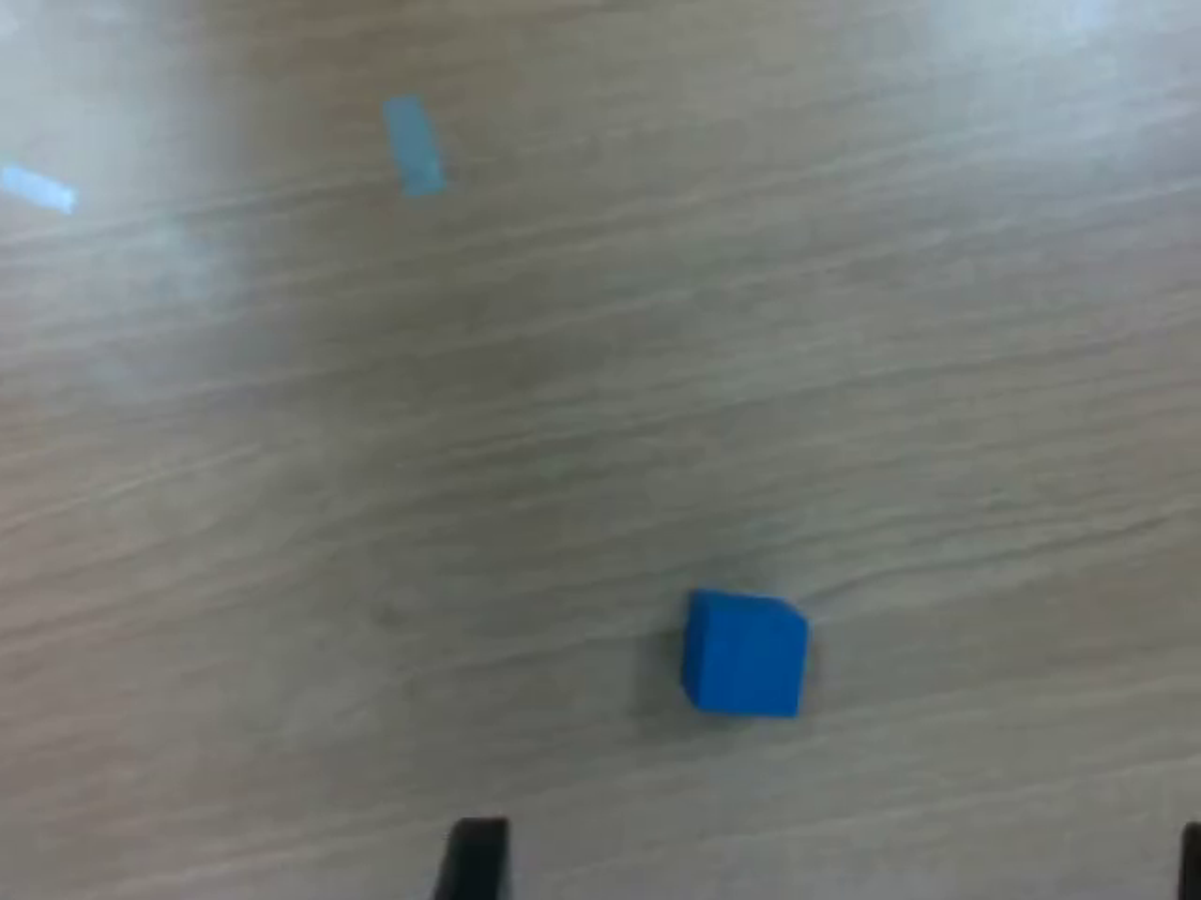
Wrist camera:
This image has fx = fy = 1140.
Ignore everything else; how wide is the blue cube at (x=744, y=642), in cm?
3.0 centimeters.
